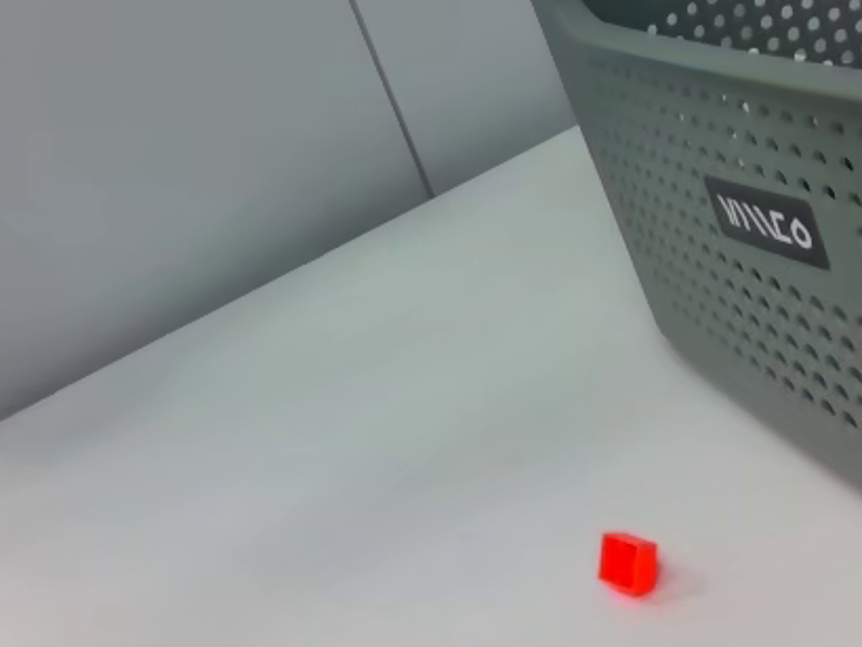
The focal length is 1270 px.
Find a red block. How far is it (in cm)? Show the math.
Pixel: (627, 561)
Edges: (629, 534), (629, 597)
Span in the image = 597 - 534 = 63 px
True span ≈ 2.0 cm
Depth = focal length * true span / span in the image = 1270 * 2.0 / 63 = 40.3 cm
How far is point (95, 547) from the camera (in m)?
0.593
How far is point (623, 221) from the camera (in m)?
0.505
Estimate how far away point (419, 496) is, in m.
0.521
